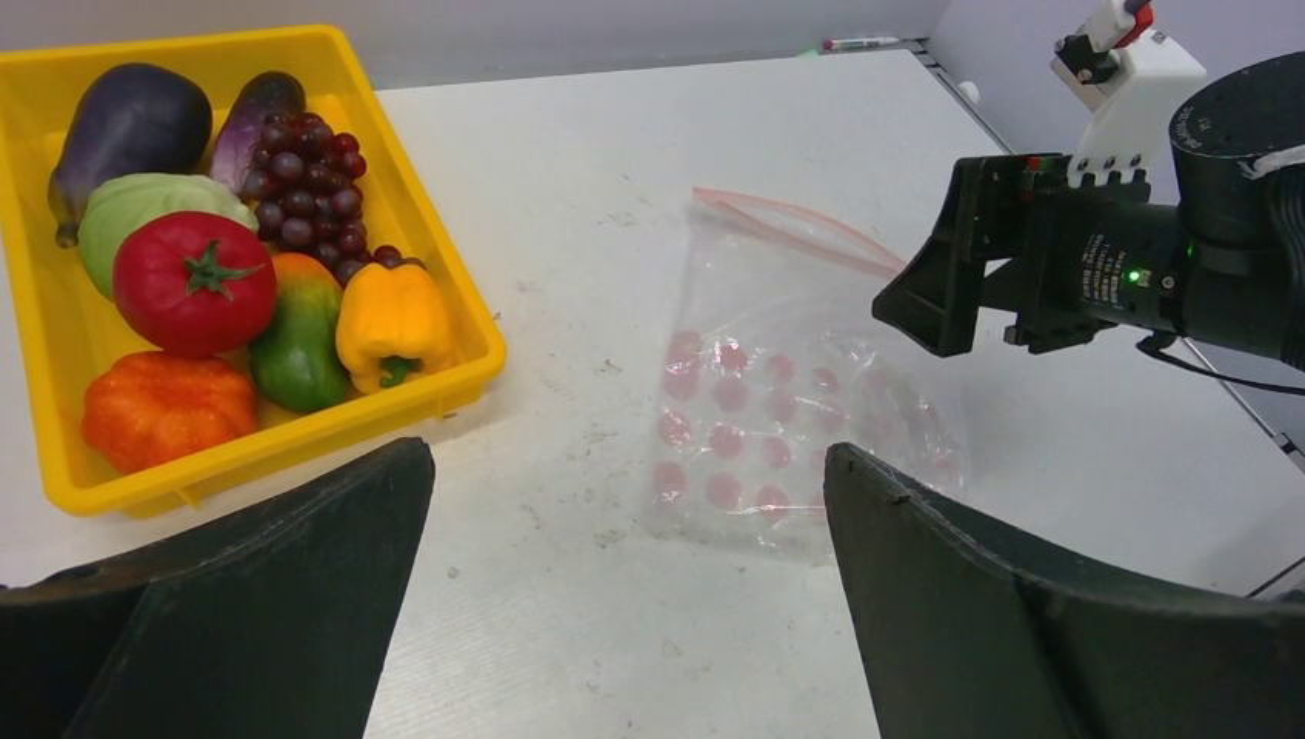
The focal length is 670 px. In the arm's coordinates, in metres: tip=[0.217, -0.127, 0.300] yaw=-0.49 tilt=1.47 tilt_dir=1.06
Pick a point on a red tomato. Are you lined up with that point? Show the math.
Red tomato: pixel (193, 262)
Going straight down, the gripper lands at: (526, 676)
Error right in the picture ≈ -0.208 m
Error up in the picture ≈ 0.177 m
Picture right, in the arm's axes = (cos(yaw), sin(yaw)) = (cos(-0.49), sin(-0.49)) = (0.882, -0.471)
Picture up, in the arm's axes = (-sin(yaw), cos(yaw)) = (0.471, 0.882)
Move = error right × picture right + error up × picture up = -0.208 × (0.882, -0.471) + 0.177 × (0.471, 0.882) = (-0.100, 0.254) m
New position = tip + move = (0.217, -0.127) + (-0.100, 0.254) = (0.117, 0.127) m
Length of the move = √((-0.100)² + 0.254²) = 0.273 m
Lined up (within 0.02 m)? 0.273 ≥ 0.02, so no
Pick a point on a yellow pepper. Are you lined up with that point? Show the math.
Yellow pepper: pixel (396, 345)
Going straight down, the gripper lands at: (526, 676)
Error right in the picture ≈ -0.104 m
Error up in the picture ≈ 0.174 m
Picture right, in the arm's axes = (cos(yaw), sin(yaw)) = (cos(-0.49), sin(-0.49)) = (0.882, -0.471)
Picture up, in the arm's axes = (-sin(yaw), cos(yaw)) = (0.471, 0.882)
Move = error right × picture right + error up × picture up = -0.104 × (0.882, -0.471) + 0.174 × (0.471, 0.882) = (-0.010, 0.202) m
New position = tip + move = (0.217, -0.127) + (-0.010, 0.202) = (0.207, 0.075) m
Length of the move = √((-0.010)² + 0.202²) = 0.202 m
Lined up (within 0.02 m)? 0.202 ≥ 0.02, so no
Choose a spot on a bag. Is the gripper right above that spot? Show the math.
Bag: pixel (794, 377)
Going straight down, the gripper lands at: (526, 676)
Error right in the picture ≈ 0.192 m
Error up in the picture ≈ 0.236 m
Picture right, in the arm's axes = (cos(yaw), sin(yaw)) = (cos(-0.49), sin(-0.49)) = (0.882, -0.471)
Picture up, in the arm's axes = (-sin(yaw), cos(yaw)) = (0.471, 0.882)
Move = error right × picture right + error up × picture up = 0.192 × (0.882, -0.471) + 0.236 × (0.471, 0.882) = (0.280, 0.118) m
New position = tip + move = (0.217, -0.127) + (0.280, 0.118) = (0.497, -0.009) m
Length of the move = √(0.280² + 0.118²) = 0.304 m
Lined up (within 0.02 m)? 0.304 ≥ 0.02, so no
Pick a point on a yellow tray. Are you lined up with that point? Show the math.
Yellow tray: pixel (74, 331)
Going straight down, the gripper lands at: (526, 676)
Error right in the picture ≈ -0.306 m
Error up in the picture ≈ 0.180 m
Picture right, in the arm's axes = (cos(yaw), sin(yaw)) = (cos(-0.49), sin(-0.49)) = (0.882, -0.471)
Picture up, in the arm's axes = (-sin(yaw), cos(yaw)) = (0.471, 0.882)
Move = error right × picture right + error up × picture up = -0.306 × (0.882, -0.471) + 0.180 × (0.471, 0.882) = (-0.185, 0.303) m
New position = tip + move = (0.217, -0.127) + (-0.185, 0.303) = (0.032, 0.176) m
Length of the move = √((-0.185)² + 0.303²) = 0.355 m
Lined up (within 0.02 m)? 0.355 ≥ 0.02, so no
